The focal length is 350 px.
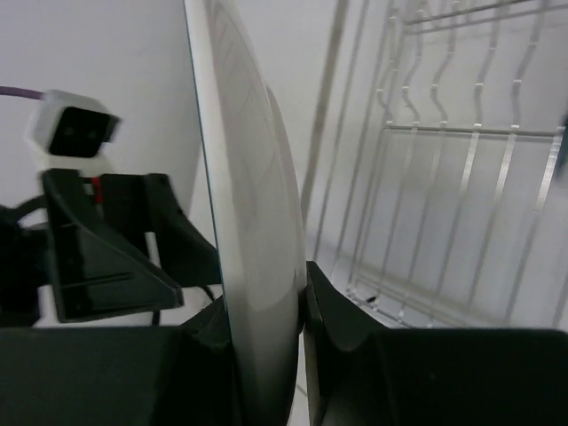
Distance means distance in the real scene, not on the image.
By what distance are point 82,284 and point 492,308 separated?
0.329 meters

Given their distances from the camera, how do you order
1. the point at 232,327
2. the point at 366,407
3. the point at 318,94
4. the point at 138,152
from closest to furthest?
the point at 366,407
the point at 232,327
the point at 318,94
the point at 138,152

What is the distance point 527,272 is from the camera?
0.291 meters

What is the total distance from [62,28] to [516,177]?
2.536ft

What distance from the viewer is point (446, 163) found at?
1.138 feet

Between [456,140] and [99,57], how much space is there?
69.0cm

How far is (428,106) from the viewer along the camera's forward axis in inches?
14.32

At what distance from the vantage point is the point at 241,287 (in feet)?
0.245

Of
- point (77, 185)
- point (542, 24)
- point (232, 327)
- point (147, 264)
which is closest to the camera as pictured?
point (232, 327)

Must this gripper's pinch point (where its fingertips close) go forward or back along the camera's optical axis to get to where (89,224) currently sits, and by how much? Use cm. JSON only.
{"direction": "forward", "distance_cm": 7.4}

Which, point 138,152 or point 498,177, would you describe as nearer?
point 498,177

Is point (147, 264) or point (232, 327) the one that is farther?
point (147, 264)

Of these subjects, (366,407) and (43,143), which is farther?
(43,143)

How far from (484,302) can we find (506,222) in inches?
2.94

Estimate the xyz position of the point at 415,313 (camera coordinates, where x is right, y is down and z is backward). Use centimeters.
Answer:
(13.0, 10.0, -36.1)

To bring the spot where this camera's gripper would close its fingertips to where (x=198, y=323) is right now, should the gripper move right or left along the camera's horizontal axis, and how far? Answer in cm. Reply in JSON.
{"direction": "left", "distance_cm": 1.8}

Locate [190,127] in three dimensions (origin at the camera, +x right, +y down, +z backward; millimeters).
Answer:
(-242, -217, -840)

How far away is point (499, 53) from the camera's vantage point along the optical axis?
31.5 centimetres

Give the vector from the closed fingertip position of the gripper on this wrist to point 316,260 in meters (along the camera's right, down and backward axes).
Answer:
(0.037, 0.036, -0.319)

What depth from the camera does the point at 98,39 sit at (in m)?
0.680

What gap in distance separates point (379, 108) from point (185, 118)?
0.560 metres

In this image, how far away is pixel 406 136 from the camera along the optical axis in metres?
0.382

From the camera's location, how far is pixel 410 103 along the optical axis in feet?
1.243

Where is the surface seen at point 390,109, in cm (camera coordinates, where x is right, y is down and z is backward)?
(11.5, -12.3, -39.7)

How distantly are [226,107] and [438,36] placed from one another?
0.367 m

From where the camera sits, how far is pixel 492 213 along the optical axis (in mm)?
313

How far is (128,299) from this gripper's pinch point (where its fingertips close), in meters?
0.127
